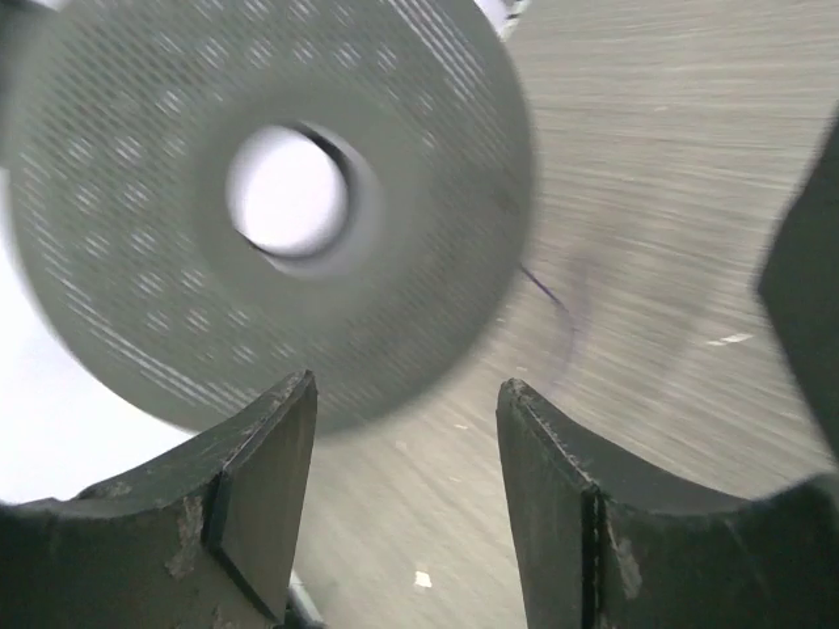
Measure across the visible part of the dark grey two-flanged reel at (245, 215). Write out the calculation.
Actual span ≈ 19.1 cm
Endpoints: (9, 215), (530, 215)
Apparent span = 530 - 9 = 521 px
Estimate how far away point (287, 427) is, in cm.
11.8
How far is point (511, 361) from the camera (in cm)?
49.1
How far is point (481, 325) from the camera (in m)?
0.253
